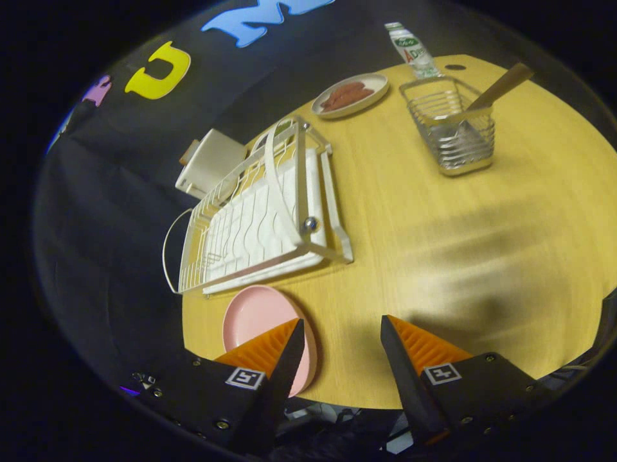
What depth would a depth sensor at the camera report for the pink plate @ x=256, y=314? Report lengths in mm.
295 millimetres

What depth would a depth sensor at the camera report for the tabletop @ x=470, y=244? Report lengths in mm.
151 millimetres

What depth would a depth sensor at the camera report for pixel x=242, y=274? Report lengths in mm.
249 millimetres

